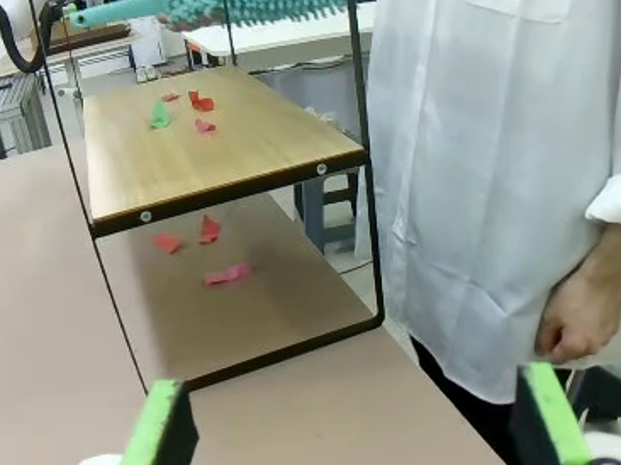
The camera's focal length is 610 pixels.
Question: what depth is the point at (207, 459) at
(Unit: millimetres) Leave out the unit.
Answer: 406

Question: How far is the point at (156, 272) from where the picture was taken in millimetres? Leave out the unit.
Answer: 645

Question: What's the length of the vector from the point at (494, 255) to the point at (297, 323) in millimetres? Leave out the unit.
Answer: 188

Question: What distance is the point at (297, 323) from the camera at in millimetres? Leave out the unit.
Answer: 540

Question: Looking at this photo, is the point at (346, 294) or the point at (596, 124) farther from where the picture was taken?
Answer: point at (346, 294)

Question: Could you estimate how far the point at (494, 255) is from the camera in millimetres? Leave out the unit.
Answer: 536

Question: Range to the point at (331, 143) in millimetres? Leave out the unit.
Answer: 461

